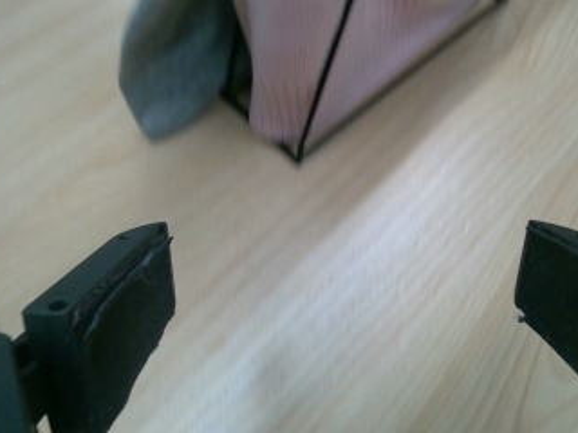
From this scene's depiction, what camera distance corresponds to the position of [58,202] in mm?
213

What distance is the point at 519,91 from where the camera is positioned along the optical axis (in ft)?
0.715

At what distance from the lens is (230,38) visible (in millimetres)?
218

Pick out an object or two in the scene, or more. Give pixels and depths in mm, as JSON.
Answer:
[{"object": "grey hat", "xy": [177, 64], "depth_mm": 208}, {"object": "pink hat", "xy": [307, 55], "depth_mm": 165}]

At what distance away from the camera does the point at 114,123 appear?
0.772ft

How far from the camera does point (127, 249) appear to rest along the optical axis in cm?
8.1

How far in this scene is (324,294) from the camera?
17.6 cm

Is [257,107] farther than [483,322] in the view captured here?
Yes

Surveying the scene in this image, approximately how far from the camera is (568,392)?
149mm

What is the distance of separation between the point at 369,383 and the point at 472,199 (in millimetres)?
101

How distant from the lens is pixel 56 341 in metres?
0.062

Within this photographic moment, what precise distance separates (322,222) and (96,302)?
0.443 ft

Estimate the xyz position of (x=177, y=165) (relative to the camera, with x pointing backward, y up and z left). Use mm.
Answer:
(-217, 28, 61)

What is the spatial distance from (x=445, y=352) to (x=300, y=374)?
0.200ft

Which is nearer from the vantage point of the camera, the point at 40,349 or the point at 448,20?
the point at 40,349

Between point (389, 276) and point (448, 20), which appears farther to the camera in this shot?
point (448, 20)

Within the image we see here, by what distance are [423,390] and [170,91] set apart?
192 mm

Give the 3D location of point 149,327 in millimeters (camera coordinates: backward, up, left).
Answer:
(-85, -24, 30)
